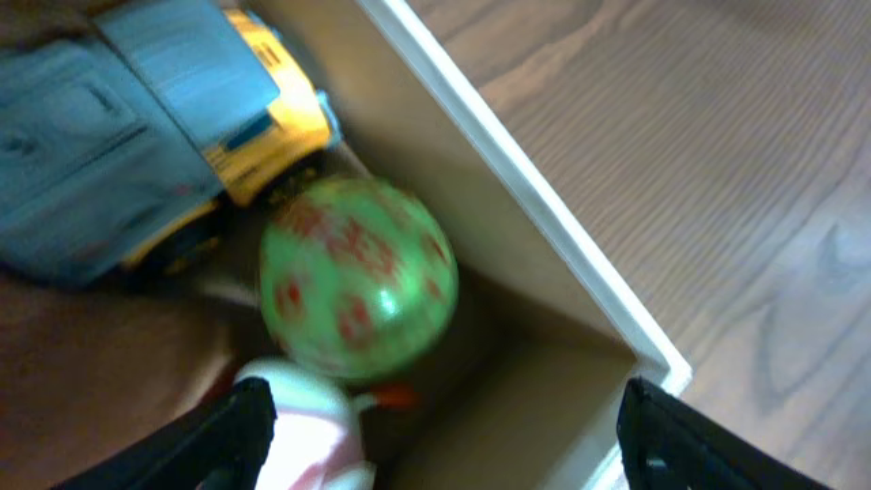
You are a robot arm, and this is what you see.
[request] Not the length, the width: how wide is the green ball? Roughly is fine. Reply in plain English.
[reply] The green ball is roughly 2 inches across.
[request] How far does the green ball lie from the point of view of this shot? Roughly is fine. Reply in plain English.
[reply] The green ball is at a depth of 5 inches.
